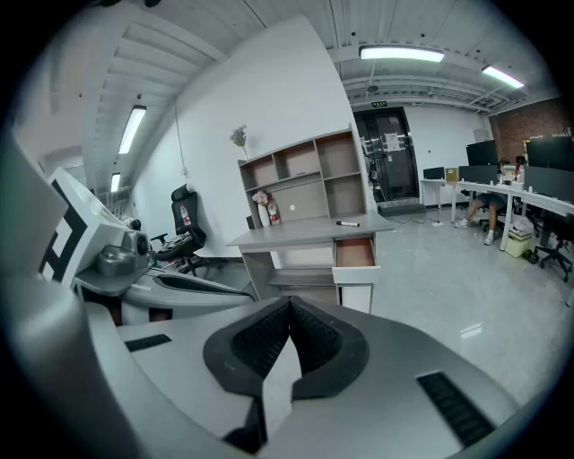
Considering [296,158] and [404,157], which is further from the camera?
[404,157]

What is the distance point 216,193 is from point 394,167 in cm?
387.5

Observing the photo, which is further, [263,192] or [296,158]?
[263,192]

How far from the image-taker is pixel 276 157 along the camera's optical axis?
939 millimetres

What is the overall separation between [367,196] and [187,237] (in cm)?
172.3

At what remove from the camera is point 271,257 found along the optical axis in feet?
4.093

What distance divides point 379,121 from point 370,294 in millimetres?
4070

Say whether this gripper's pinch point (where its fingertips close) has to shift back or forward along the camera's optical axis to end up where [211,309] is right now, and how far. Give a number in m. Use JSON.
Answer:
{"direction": "back", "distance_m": 0.028}

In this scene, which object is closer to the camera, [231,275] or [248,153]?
[248,153]

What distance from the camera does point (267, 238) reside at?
80.0 centimetres

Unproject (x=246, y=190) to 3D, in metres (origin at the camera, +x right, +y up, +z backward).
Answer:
(-0.349, 0.324, -1.051)

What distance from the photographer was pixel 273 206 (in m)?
1.140

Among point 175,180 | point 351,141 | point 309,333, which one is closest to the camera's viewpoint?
point 309,333

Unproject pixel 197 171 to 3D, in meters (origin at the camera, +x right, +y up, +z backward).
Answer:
(-1.104, 0.709, -1.381)

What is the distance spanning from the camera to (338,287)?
30.17 inches

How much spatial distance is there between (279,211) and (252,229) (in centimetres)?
28.5

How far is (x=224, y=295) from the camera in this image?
0.331 feet

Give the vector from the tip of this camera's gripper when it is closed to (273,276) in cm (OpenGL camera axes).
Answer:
(-13.5, -36.3, -106.0)

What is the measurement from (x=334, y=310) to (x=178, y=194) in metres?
2.101

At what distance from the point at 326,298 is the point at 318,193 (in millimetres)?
906

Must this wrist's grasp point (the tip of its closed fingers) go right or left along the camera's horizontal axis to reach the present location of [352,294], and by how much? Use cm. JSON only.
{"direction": "right", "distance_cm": 41.3}

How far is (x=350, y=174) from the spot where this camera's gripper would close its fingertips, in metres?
0.877

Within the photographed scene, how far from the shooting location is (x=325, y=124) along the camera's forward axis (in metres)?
0.831

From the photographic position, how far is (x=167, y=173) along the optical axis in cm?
161.6

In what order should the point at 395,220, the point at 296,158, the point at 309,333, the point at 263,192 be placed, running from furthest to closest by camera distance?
the point at 395,220, the point at 263,192, the point at 296,158, the point at 309,333

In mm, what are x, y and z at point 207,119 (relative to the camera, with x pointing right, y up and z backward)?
(-902, 1226, -1115)

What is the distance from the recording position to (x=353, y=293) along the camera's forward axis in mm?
767
